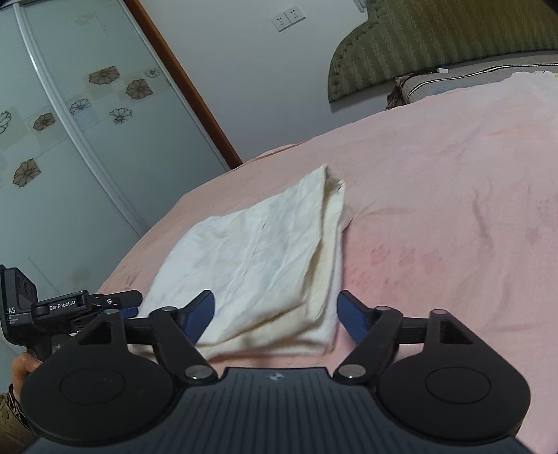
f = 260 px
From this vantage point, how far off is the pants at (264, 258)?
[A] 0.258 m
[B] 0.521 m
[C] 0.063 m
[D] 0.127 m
[A]
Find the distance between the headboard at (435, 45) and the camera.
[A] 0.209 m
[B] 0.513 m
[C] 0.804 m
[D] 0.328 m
[C]
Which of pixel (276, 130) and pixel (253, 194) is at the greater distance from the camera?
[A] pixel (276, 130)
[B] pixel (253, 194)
[A]
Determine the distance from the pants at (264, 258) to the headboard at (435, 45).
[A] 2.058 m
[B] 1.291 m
[B]
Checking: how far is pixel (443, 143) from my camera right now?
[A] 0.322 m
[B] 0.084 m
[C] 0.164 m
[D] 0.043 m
[A]
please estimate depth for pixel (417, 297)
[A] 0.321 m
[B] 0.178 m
[B]
